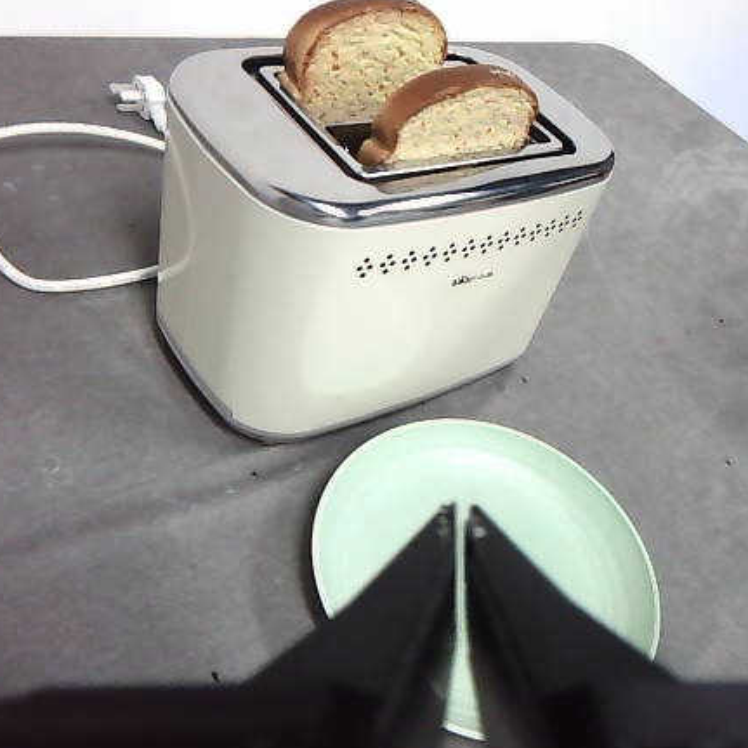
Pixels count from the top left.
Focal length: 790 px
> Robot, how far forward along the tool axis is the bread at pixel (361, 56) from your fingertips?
About 34.4 centimeters along the axis.
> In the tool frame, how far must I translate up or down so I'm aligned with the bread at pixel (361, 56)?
Move 8.2 centimeters up.
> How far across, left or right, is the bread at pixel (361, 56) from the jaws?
From here, 5.3 centimeters left.
